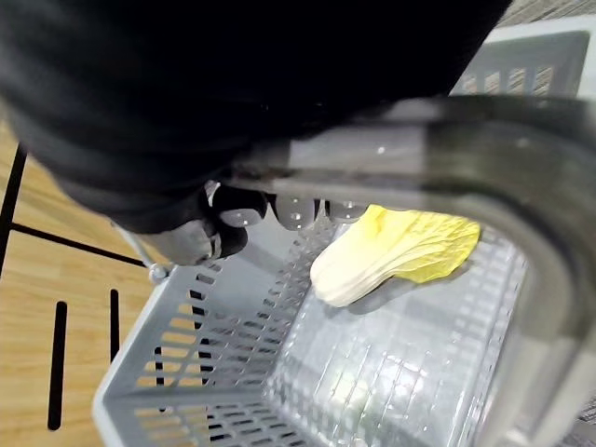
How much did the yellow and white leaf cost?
I can't tell the leaf's price from a photo.

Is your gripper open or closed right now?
I can't tell for sure from this view.

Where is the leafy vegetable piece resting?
In the grey plastic basket.

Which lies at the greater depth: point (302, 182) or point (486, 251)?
Point (486, 251), it's more distant.

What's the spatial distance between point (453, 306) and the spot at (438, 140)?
Around 27.7 centimetres, point to point.

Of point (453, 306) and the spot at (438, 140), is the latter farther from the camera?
no

